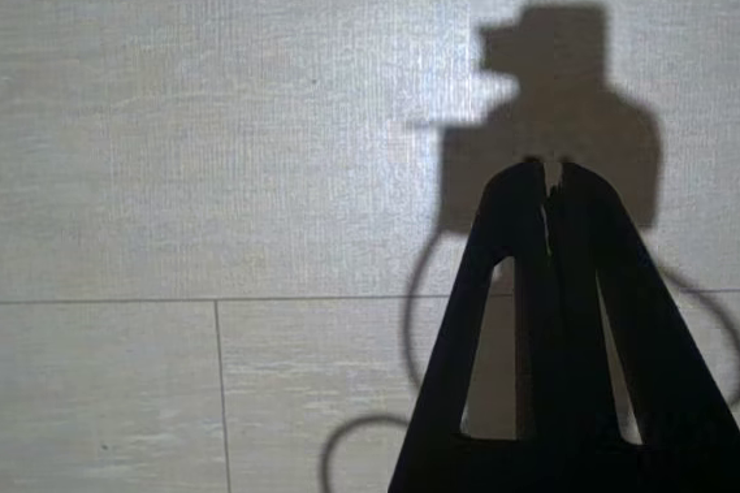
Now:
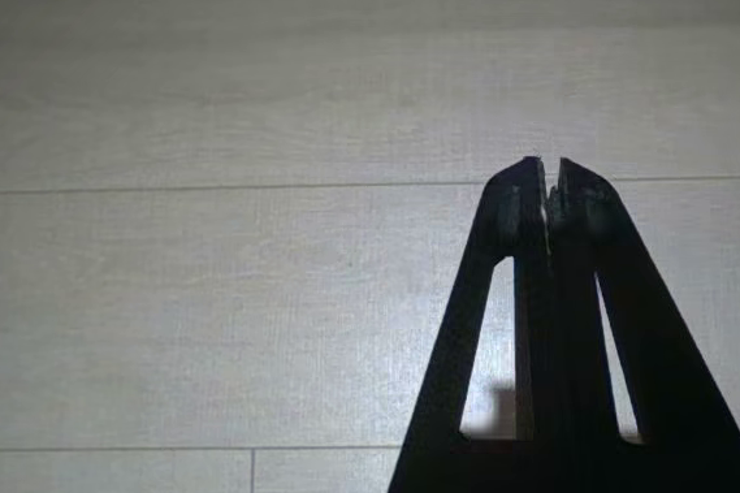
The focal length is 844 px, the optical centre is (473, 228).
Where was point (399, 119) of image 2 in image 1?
out of view
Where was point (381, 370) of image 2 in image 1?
[359, 211]
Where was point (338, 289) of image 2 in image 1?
[301, 114]
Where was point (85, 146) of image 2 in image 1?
out of view
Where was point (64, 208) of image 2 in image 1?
out of view
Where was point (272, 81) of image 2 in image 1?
out of view
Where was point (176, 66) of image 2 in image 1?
out of view
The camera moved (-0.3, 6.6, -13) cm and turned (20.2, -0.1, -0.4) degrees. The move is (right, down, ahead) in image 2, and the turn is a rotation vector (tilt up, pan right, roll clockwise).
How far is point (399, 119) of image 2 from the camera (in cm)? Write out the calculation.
In image 1: out of view, so can't triangulate
Depth ≈ 67.2 cm
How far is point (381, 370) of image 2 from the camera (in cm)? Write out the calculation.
In image 1: (359, 211)
Lens distortion: small
Without the rotation = (359, 211) rotated by (-20.2, 0.1, 0.4) degrees = (353, 518)
Disparity in y = 518 - 370 = 148 px
Pixels from centre = 518 - 228 = 290 px
Depth = (focal length * move down - pixels from centre * move ahead) / disparity = (844 * 6.6 - 290 * (-13)) / 148 = (5570.4 - (-3770)) / 148 = 9340.4 / 148 = 63.1 cm
